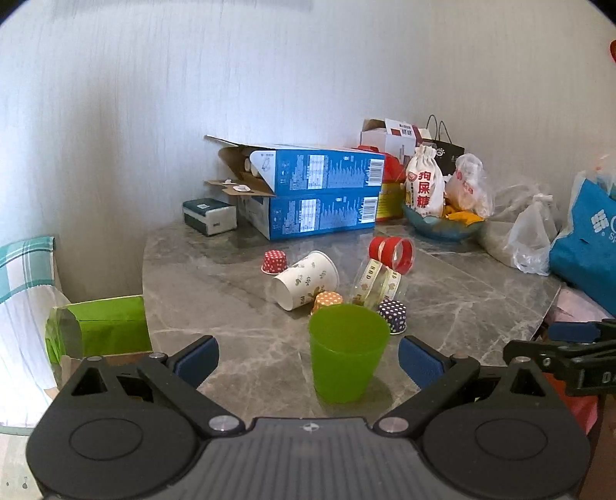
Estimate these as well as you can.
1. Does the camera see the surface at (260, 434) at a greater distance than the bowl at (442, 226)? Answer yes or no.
No
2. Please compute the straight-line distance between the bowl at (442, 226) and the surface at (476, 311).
~29.3 centimetres
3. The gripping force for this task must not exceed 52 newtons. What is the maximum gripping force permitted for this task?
52 newtons
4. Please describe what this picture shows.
A dark gripper is positioned around a green cup on a grey marble-patterned table, with several small cups, blue boxes and plastic bags behind it.
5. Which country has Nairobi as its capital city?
Kenya
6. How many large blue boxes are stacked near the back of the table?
There are two large blue boxes in the stack.
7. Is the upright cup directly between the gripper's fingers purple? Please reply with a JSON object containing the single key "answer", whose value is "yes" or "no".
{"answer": "no"}
